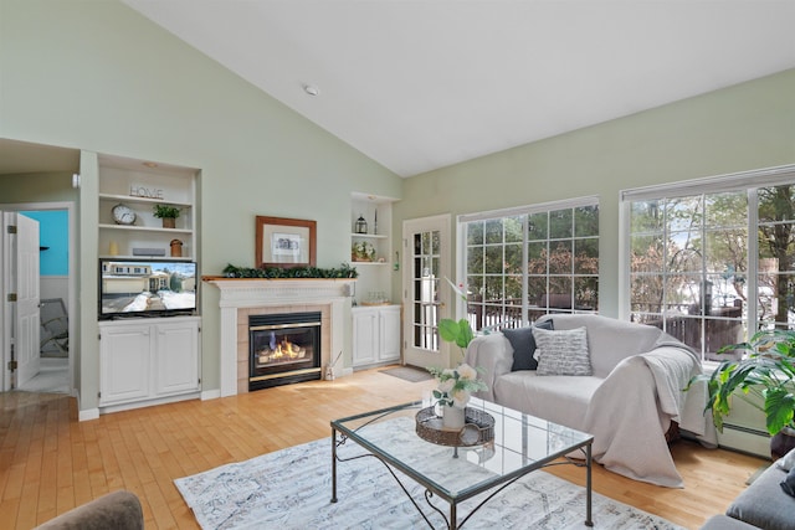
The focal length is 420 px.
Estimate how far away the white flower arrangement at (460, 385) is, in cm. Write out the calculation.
Opposite edges: (435, 388), (484, 387)
Actual size ≈ 25.5 cm
Apparent size = √((484 - 435)² + (388 - 387)²) = 49 px
Distance from the camera = focal length · actual size / apparent size = 420 · 25.5 / 49 = 218.6 cm
